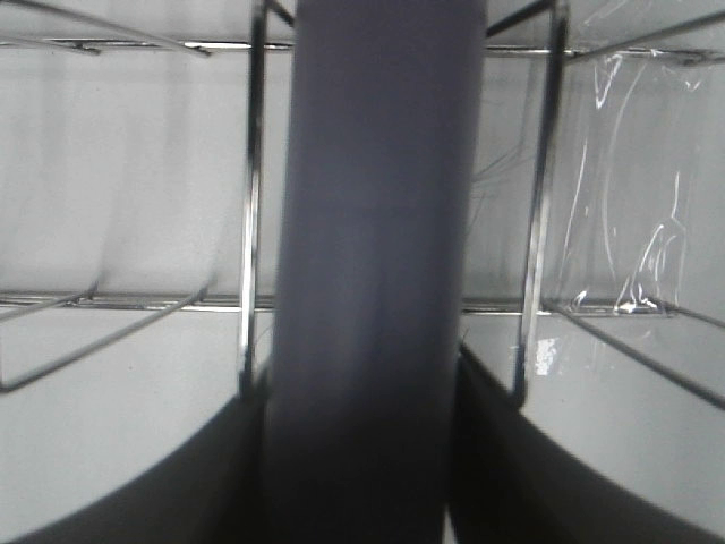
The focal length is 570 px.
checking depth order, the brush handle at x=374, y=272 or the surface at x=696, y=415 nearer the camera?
the brush handle at x=374, y=272
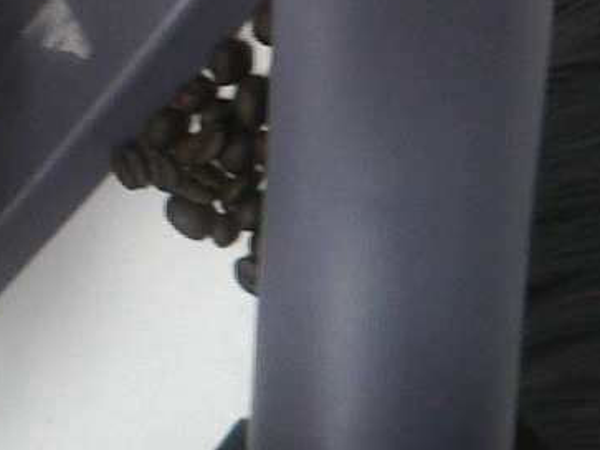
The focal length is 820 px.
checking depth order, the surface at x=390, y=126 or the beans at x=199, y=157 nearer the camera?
the surface at x=390, y=126
